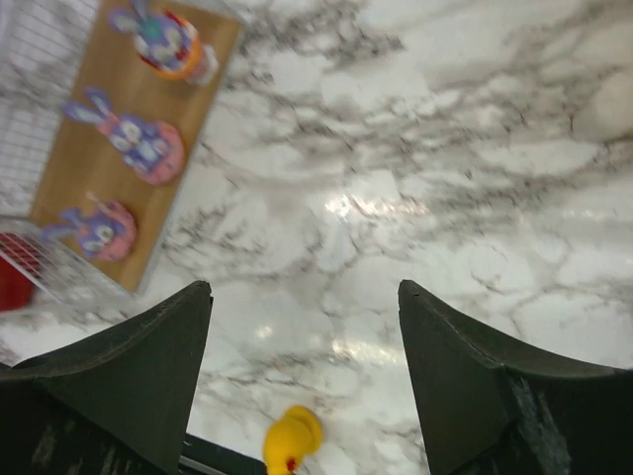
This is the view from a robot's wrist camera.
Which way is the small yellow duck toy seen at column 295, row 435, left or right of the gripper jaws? left
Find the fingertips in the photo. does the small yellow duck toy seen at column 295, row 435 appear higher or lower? lower
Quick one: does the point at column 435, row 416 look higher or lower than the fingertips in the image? lower
